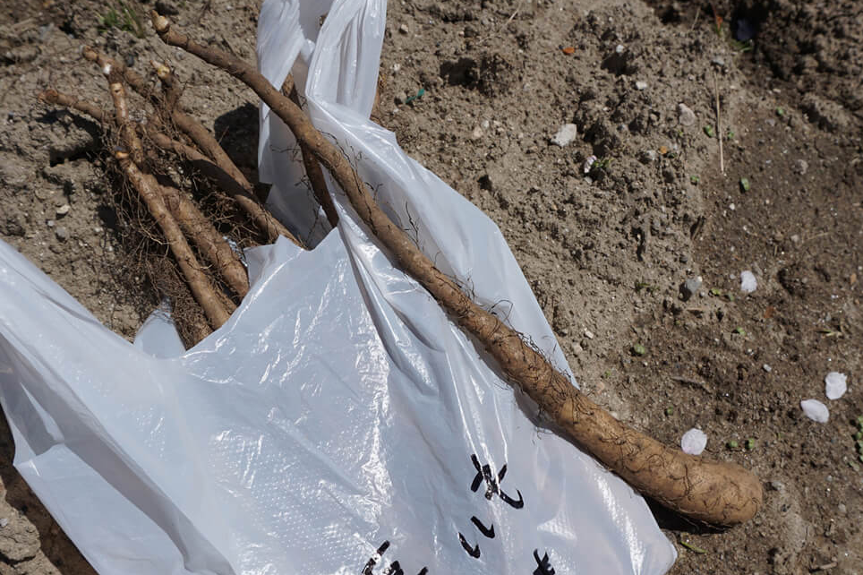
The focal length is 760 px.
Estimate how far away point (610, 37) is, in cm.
47.9
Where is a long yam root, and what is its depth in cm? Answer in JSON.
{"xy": [506, 346], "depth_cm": 36.4}
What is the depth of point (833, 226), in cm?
48.8
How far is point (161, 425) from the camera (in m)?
0.33
